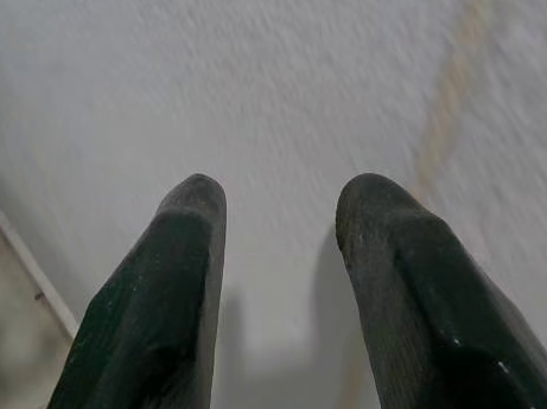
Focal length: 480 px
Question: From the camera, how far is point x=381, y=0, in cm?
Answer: 9.0 centimetres or so.

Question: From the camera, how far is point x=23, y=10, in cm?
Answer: 23.3 centimetres or so.

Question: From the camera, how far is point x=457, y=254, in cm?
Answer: 8.2 centimetres or so.

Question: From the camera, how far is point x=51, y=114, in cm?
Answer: 28.5 centimetres or so.

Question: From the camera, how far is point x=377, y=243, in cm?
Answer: 9.0 centimetres or so.

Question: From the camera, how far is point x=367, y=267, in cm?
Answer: 9.6 centimetres or so.

